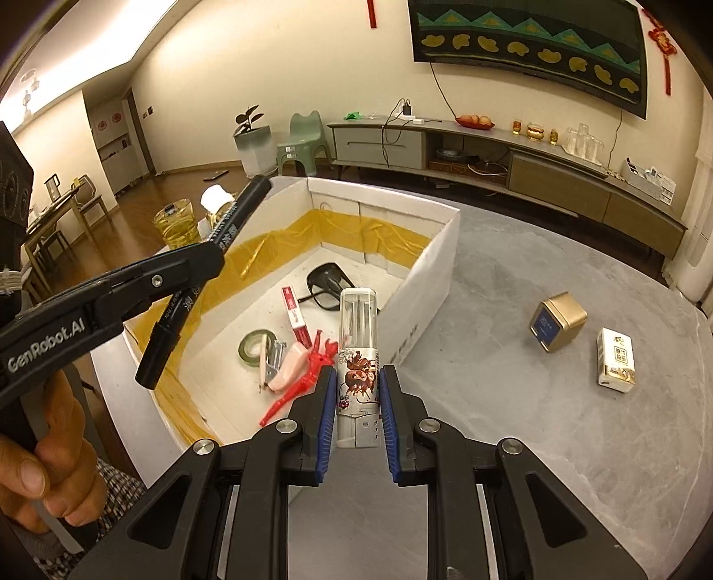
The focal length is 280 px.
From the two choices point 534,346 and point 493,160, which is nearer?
point 534,346

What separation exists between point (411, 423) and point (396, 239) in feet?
0.889

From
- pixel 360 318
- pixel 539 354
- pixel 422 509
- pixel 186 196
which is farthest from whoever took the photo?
pixel 186 196

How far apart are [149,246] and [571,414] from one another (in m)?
2.441

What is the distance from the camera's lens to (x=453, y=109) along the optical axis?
1293 millimetres

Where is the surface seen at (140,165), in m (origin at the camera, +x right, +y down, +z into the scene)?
(-4.034, -2.546, 3.437)

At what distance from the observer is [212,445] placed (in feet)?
0.213

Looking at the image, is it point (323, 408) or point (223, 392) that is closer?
point (323, 408)

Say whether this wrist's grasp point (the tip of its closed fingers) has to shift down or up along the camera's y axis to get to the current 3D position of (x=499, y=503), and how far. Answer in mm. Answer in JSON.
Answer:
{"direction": "down", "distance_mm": 17}

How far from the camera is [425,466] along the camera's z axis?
0.211ft

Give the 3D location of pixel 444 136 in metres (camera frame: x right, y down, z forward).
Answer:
(0.557, -1.050, 1.451)

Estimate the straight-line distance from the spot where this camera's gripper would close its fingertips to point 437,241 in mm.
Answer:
144

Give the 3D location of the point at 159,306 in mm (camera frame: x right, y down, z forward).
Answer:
(-216, 5, 246)

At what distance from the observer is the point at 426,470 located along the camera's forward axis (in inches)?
2.50

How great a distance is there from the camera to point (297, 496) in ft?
0.617

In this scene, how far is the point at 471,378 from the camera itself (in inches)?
9.94

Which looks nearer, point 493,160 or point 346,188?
point 346,188

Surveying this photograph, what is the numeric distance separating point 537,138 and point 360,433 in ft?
5.686

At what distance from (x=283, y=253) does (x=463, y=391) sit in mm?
288

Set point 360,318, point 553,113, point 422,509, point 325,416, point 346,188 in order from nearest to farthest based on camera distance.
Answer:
point 325,416
point 360,318
point 422,509
point 346,188
point 553,113

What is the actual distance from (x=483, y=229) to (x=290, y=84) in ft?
7.049

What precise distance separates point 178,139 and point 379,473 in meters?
4.351

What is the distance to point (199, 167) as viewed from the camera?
9.761 ft

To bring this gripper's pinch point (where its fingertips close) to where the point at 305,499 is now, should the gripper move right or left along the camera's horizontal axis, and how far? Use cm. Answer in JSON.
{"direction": "left", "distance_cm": 4.4}

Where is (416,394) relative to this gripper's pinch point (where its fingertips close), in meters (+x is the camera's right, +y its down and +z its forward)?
(0.057, 0.052, 0.120)

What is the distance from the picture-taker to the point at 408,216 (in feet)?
0.957

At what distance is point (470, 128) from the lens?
1.199m
